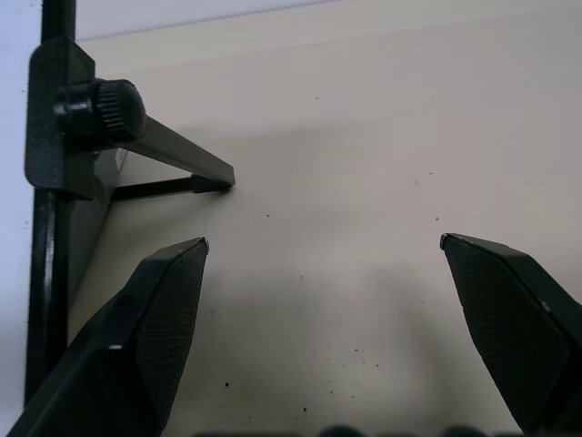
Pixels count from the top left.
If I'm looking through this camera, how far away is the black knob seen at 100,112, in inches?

Looking through the camera, the black knob seen at 100,112 is about 3.3 in away.

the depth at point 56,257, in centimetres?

The range from the camera to point 56,257 is 8.4 cm.

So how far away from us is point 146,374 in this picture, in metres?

Point 146,374 sits 0.064 m from the camera.

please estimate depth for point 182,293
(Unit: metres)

In camera coordinates, point 182,293 has a depth of 0.082 m.

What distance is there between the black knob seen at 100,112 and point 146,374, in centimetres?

Straight-line distance, the black knob seen at 100,112 to point 146,374: 5.9 cm.

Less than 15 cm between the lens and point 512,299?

Yes

